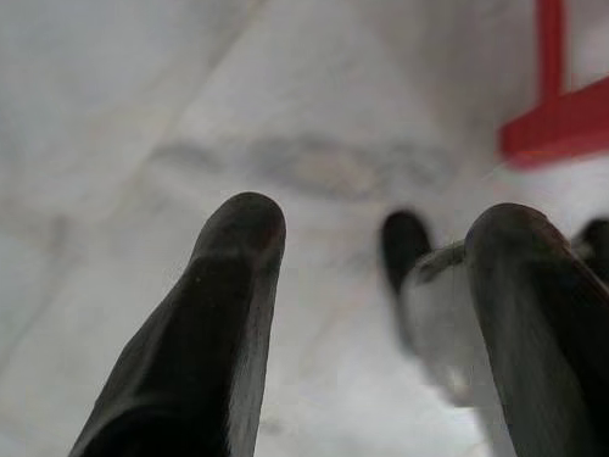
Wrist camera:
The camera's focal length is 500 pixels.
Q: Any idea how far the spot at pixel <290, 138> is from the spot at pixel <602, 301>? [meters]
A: 0.589m.
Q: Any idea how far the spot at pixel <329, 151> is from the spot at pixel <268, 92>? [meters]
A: 0.108m.
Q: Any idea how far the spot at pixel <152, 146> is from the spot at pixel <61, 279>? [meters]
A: 0.215m.
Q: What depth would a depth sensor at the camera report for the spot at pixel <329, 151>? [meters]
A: 0.637m.
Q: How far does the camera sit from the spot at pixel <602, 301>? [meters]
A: 0.065m.
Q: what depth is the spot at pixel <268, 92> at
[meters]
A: 0.631m.
